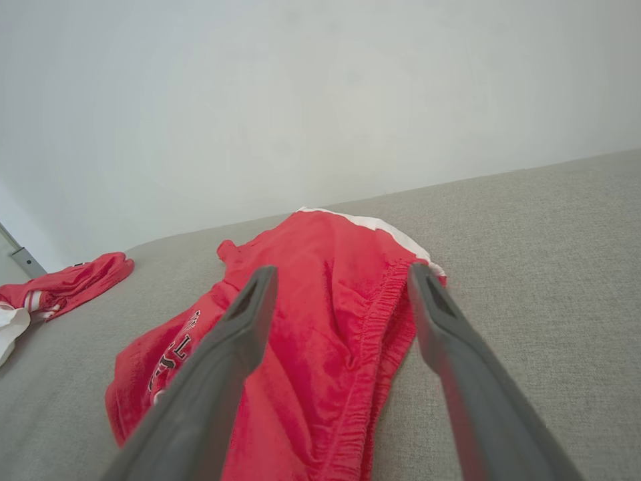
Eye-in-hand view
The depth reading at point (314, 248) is 13 inches.
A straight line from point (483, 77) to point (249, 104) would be 17 inches long.
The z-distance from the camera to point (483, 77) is 20 inches.
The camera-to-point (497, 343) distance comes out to 8 inches.
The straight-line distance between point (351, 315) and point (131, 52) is 30 inches.
